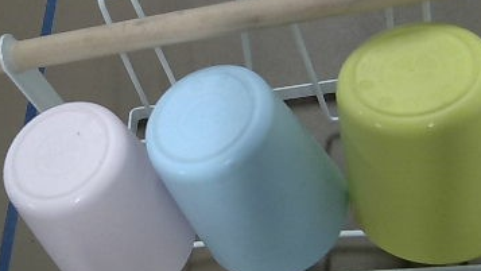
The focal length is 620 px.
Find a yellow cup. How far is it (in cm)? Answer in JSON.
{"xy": [438, 182], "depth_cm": 23.1}
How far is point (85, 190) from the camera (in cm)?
24.8
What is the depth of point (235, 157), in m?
0.236
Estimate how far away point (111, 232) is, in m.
0.260
